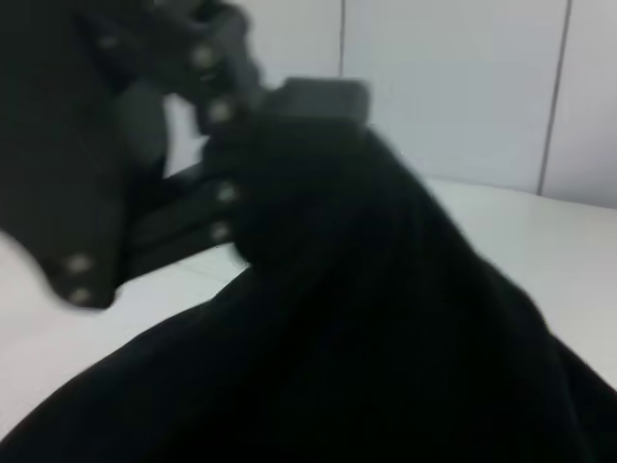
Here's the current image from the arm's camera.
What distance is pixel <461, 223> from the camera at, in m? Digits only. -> 0.771
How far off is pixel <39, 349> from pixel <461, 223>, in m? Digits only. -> 0.533
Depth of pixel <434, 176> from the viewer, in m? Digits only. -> 1.050
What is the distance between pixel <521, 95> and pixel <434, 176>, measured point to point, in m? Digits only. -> 0.199
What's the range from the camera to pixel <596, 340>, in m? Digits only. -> 0.448
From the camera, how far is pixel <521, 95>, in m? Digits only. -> 0.931
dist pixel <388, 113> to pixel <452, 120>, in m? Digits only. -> 0.129
